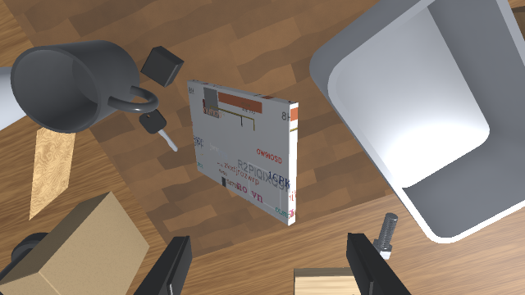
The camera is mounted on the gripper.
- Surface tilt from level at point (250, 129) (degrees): 47
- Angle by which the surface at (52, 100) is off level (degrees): 90
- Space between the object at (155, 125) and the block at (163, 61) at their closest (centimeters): 3.8
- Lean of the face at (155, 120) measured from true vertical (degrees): 90
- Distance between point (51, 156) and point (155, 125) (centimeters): 11.5
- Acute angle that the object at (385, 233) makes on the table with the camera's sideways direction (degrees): 84
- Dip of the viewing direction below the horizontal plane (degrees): 67
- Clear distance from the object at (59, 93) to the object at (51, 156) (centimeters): 2.0
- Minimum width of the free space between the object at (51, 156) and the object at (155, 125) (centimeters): 7.2
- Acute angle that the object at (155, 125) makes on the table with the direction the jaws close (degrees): 60
